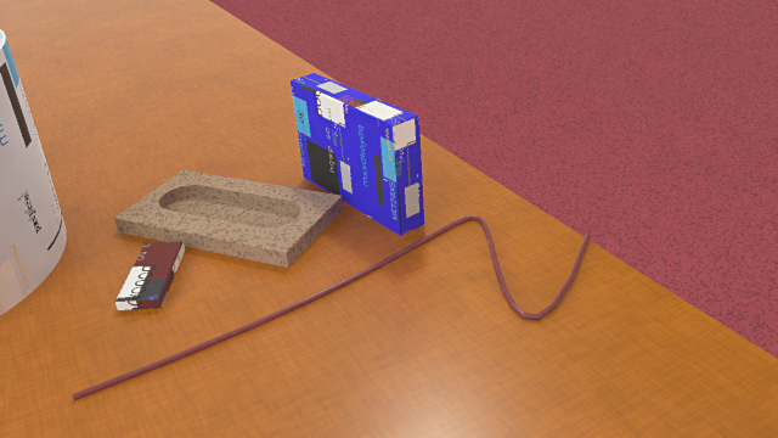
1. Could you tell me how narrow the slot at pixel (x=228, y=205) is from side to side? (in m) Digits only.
0.03
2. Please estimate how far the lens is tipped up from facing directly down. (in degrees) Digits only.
59
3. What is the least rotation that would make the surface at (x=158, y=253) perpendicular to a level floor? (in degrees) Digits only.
90
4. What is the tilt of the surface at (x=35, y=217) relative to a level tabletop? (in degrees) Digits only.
88
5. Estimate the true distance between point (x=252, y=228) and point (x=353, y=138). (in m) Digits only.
0.07
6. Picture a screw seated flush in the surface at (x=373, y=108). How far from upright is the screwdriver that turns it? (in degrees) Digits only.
1
